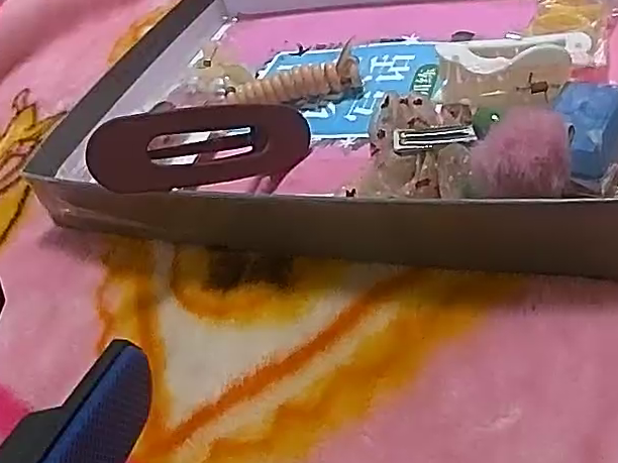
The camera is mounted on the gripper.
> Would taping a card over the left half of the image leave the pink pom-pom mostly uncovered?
Yes
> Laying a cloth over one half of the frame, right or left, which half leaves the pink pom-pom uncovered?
Left
